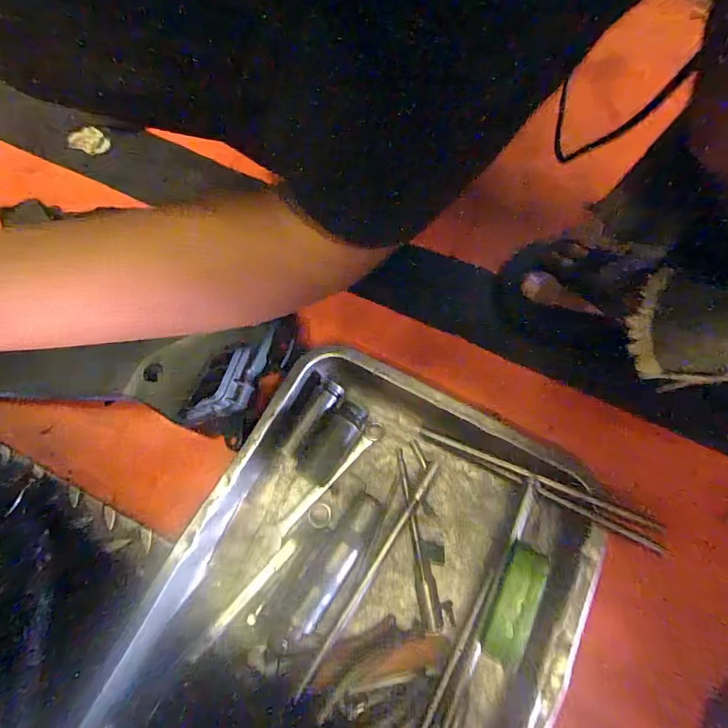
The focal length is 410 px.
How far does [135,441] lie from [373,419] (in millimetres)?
237

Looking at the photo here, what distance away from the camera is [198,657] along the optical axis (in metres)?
0.33

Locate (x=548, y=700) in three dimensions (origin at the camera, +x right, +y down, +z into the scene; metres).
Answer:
(0.130, 0.238, 0.290)

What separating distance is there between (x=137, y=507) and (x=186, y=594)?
0.314ft

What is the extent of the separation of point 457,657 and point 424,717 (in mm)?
49

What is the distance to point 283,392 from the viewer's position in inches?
14.52

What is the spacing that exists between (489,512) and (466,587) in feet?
0.21

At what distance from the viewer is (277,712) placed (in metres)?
0.31

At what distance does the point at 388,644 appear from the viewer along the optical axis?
0.34 m

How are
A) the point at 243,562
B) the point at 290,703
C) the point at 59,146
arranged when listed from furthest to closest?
the point at 59,146, the point at 243,562, the point at 290,703

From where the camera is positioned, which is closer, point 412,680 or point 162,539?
point 412,680

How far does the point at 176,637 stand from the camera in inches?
13.24

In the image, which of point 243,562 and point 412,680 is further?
point 243,562

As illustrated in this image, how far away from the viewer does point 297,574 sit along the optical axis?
13.86 inches

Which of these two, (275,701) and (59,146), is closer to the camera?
(275,701)

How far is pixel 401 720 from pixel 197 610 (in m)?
0.18

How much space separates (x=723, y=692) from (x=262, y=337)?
1.517 ft

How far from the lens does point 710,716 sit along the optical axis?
31.8 cm

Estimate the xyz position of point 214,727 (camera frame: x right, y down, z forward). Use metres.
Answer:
(-0.114, 0.277, 0.314)

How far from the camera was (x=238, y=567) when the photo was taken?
1.181ft

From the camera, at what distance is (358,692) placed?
32.3 cm

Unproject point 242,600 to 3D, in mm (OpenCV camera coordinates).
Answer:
(-103, 201, 349)

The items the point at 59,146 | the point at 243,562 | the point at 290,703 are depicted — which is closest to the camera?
the point at 290,703
